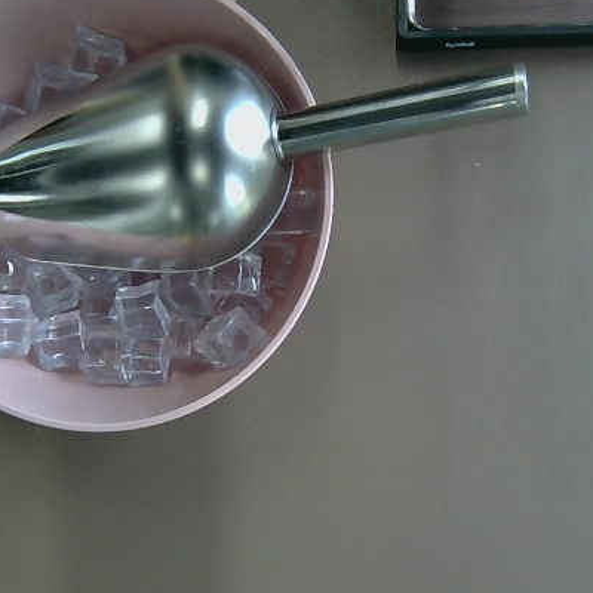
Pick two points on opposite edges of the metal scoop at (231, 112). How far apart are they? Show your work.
Real span: about 7.2 cm
Endpoints: (200, 48), (279, 209)
Span in pixels = sqrt((279 - 200)^2 + (209 - 48)^2) = 179 px
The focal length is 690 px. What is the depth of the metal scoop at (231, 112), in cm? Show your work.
Distance from the camera = focal length * real span / span in pixels = 690 * 7.2 / 179 = 27.8 cm
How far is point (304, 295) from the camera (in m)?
0.288
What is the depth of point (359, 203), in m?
0.383
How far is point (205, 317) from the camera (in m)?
0.330
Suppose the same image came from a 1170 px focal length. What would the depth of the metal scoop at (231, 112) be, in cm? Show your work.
Distance from the camera = focal length * real span / span in pixels = 1170 * 7.2 / 179 = 47.1 cm
